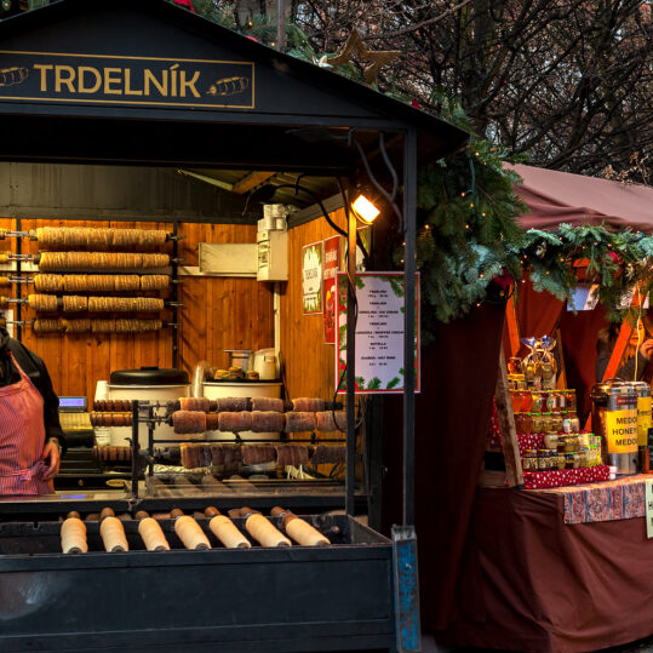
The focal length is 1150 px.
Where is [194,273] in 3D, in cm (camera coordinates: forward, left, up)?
(890, 101, 41)

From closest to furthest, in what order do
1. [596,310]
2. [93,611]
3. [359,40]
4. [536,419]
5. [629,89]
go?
1. [93,611]
2. [359,40]
3. [536,419]
4. [596,310]
5. [629,89]

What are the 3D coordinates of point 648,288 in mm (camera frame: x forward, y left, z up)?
(6930, -1950, 228)

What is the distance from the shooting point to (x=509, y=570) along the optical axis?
6048 millimetres

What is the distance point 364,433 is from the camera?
19.3 feet

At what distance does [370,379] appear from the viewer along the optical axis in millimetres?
4718

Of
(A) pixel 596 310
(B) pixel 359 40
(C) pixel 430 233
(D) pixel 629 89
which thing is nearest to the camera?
(B) pixel 359 40

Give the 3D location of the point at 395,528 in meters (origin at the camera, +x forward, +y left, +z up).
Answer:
(3.58, -0.22, -0.63)

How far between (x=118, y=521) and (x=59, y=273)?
4.74 m

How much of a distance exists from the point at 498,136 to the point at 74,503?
8.89 meters

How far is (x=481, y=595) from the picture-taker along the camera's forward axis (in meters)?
6.14

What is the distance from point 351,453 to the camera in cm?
488

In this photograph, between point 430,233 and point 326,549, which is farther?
point 430,233

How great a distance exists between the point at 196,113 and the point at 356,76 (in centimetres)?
96

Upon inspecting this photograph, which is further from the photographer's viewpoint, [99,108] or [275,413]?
[275,413]

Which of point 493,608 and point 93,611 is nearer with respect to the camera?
point 93,611

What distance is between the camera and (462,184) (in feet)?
16.8

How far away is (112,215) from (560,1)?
568 centimetres

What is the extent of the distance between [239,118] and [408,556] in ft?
4.85

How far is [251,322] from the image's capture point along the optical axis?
9.01m

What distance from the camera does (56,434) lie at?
225 inches

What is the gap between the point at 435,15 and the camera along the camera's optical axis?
9.52 m

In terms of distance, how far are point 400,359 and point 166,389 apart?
10.2 feet
